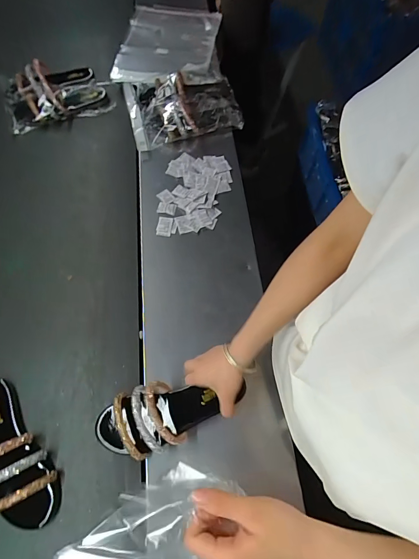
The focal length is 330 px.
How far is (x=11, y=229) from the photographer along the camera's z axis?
2.553 ft

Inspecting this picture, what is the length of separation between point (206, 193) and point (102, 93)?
470 millimetres

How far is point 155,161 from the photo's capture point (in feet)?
2.71

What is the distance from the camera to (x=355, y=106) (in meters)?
0.29

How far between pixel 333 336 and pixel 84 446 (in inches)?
19.06

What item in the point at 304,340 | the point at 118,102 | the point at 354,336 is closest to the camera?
the point at 354,336

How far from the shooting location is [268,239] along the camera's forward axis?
1.12m

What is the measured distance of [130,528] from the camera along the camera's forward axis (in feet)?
1.04

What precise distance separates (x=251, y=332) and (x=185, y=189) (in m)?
0.41

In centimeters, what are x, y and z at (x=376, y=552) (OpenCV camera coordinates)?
(13.7, 22.5, 27.4)

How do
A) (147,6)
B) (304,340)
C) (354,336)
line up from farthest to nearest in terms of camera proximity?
(147,6) → (304,340) → (354,336)

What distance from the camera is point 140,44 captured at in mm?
1023

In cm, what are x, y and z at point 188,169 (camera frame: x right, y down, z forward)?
(-5.0, -25.6, 77.6)

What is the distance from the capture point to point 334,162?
3.692 feet

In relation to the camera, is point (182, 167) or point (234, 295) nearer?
point (234, 295)

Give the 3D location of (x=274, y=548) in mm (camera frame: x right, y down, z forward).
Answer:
(54, 222, 276)

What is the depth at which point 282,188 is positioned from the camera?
1.64 m

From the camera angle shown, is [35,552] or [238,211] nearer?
[35,552]

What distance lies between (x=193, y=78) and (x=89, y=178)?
1.353 feet

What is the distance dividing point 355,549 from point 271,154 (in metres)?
1.57

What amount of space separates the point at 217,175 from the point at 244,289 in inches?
11.41

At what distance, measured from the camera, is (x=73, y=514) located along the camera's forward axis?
1.706 ft

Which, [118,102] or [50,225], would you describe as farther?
[118,102]
